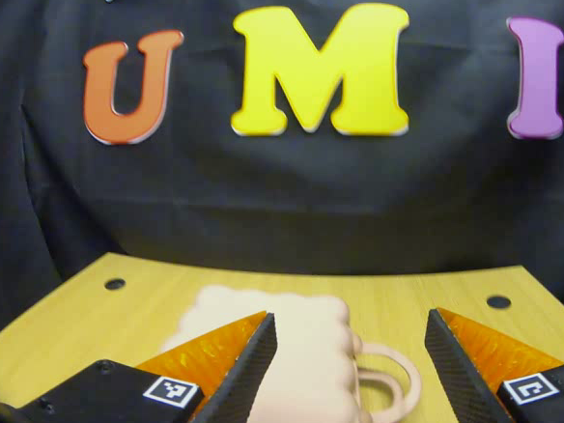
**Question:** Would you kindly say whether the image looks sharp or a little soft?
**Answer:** A little soft

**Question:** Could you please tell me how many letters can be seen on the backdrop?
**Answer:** Three letters

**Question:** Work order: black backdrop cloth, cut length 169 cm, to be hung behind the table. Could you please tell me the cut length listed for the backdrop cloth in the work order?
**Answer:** 169 cm

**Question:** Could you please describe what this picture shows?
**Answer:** A gripper with black and orange fingers is over a light wooden table holding a pale peach object with a looped part on its side, in front of a dark cloth decorated with colourful letters.

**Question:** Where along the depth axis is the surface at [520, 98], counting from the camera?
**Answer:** 0.422 m.

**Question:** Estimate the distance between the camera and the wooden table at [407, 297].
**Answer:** 0.524 m.

